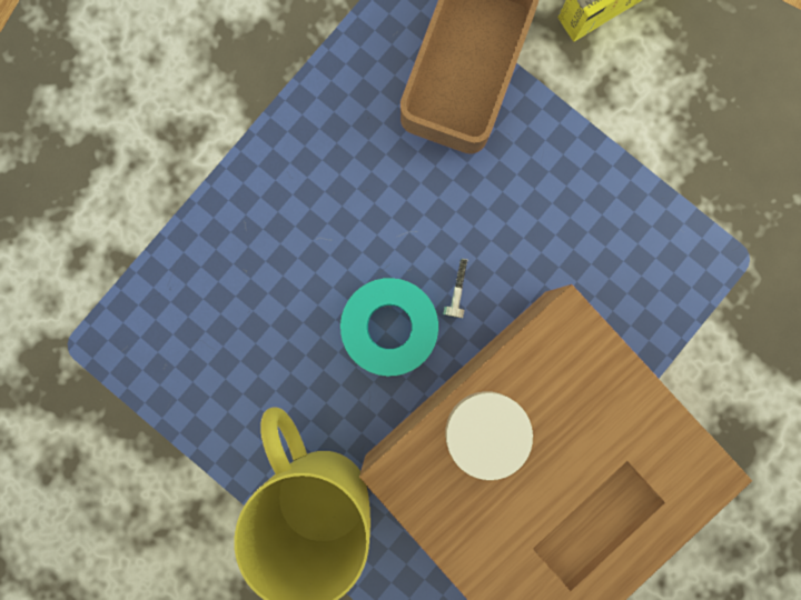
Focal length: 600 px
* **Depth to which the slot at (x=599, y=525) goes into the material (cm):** 1.0 cm
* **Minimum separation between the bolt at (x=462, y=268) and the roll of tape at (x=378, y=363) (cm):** 0.5 cm
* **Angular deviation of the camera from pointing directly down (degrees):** 3 degrees
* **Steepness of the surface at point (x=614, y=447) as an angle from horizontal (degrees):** 0 degrees
